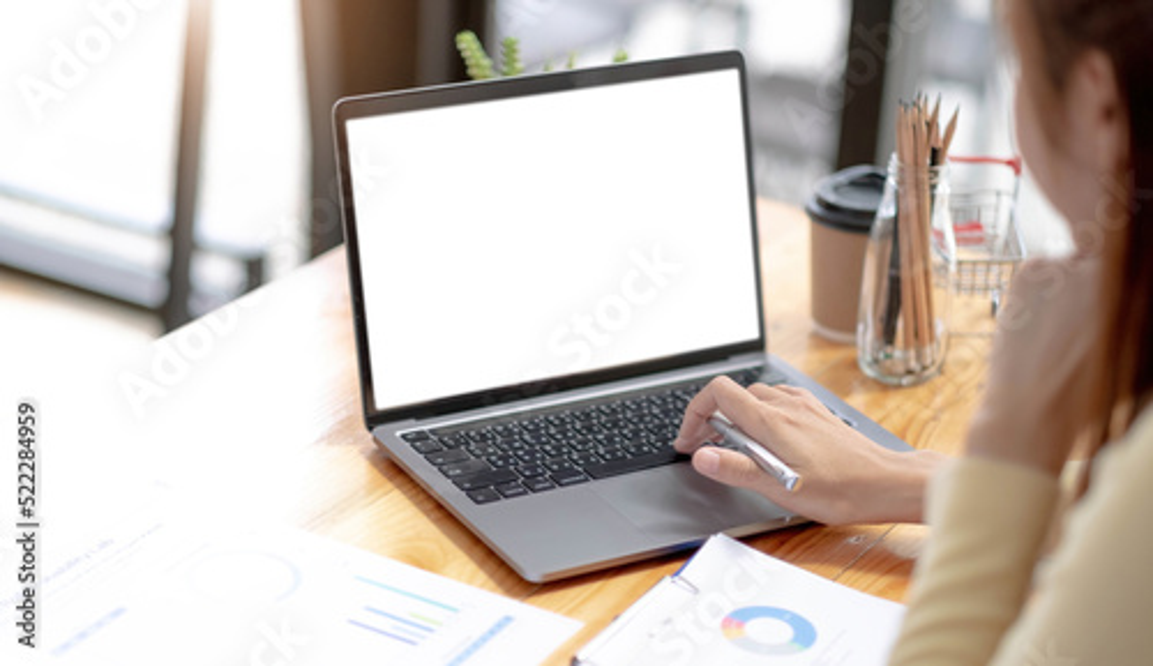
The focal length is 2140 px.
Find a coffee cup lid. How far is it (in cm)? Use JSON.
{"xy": [849, 199], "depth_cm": 150.2}
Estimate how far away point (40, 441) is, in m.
1.303
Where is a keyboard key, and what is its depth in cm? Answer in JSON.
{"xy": [632, 464], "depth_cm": 127.9}
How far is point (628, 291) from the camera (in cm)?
138.6
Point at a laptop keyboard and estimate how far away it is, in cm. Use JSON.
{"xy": [563, 441], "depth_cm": 130.1}
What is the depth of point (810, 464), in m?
1.231
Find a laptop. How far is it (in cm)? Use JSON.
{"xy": [561, 303], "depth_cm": 136.5}
